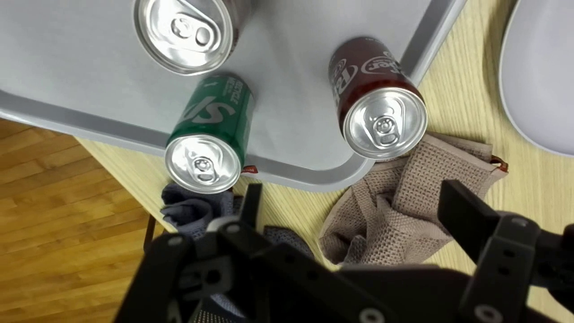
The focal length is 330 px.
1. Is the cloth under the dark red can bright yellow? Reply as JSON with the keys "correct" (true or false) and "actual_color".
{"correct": false, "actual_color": "brown"}
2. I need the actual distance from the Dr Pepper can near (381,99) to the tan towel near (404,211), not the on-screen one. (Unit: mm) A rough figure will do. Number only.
169
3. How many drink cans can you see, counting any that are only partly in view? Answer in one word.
Three
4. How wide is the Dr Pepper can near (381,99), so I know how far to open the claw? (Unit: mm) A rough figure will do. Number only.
51
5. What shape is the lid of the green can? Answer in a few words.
Round, like a circle
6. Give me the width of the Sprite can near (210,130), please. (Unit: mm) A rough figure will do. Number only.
52
